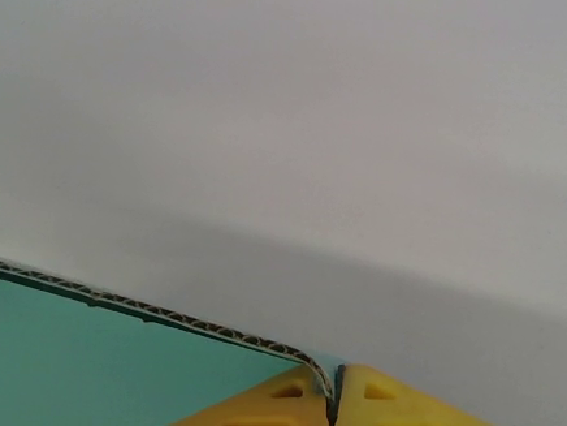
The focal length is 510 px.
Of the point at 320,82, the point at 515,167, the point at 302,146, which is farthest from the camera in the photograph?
the point at 320,82

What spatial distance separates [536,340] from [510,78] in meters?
0.179

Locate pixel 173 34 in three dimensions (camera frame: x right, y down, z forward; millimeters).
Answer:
(-85, -138, 401)

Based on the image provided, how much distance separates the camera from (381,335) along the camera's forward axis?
224mm

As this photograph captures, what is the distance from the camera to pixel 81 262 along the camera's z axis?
27.7 cm

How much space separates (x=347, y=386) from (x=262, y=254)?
0.180 meters

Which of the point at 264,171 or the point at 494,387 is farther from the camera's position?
the point at 264,171

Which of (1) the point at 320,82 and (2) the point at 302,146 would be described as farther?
(1) the point at 320,82

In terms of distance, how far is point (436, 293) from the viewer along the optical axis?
0.760 ft

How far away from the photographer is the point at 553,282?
22.4cm

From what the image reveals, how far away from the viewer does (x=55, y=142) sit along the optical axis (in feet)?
1.119

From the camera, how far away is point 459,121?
11.66 inches

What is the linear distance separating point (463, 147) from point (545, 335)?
4.60 inches

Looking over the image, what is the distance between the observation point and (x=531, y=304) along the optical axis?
0.220m

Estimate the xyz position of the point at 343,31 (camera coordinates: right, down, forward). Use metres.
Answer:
(0.045, -0.134, 0.370)

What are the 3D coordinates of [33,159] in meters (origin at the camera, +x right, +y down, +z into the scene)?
(-0.157, -0.034, 0.334)

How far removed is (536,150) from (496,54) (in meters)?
0.092

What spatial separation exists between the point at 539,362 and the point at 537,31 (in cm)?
24.3

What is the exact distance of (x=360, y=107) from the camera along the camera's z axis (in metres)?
0.318

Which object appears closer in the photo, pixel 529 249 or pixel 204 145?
pixel 529 249

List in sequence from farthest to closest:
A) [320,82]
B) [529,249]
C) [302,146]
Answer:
[320,82], [302,146], [529,249]

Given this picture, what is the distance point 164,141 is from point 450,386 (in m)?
0.221

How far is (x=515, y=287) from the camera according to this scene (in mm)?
226
